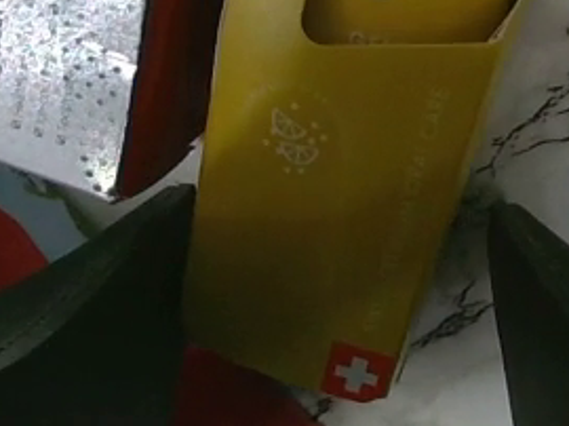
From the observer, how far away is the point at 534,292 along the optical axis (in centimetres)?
10.3

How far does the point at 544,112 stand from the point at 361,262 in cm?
4.3

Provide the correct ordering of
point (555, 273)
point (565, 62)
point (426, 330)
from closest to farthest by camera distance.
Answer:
point (555, 273), point (565, 62), point (426, 330)

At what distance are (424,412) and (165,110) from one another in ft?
0.308

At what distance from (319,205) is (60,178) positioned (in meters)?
0.036

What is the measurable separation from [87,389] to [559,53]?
3.44 inches

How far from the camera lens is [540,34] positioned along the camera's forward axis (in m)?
0.130

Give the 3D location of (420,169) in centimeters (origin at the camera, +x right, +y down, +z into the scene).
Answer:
(1.9, -0.6, 11.3)

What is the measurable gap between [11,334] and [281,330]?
4.7 centimetres

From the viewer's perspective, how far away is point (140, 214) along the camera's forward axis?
137mm

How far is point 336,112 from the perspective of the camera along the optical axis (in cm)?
11.1

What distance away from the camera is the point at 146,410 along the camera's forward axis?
0.125 meters

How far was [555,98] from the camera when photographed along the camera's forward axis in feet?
0.443

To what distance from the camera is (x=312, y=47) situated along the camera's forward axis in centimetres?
10.7

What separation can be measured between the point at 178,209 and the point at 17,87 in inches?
1.51

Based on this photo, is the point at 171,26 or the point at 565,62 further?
the point at 565,62

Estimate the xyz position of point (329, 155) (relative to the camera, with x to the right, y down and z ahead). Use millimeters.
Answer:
(6, -8, 114)

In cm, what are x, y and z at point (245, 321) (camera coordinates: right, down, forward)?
(-0.6, 1.7, 13.2)

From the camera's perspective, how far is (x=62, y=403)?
95 millimetres

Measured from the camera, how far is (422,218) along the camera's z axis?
0.383 feet

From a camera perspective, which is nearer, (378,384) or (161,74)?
(161,74)

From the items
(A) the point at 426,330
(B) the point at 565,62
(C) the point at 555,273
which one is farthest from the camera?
(A) the point at 426,330

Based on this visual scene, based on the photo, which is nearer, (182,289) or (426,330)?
(182,289)
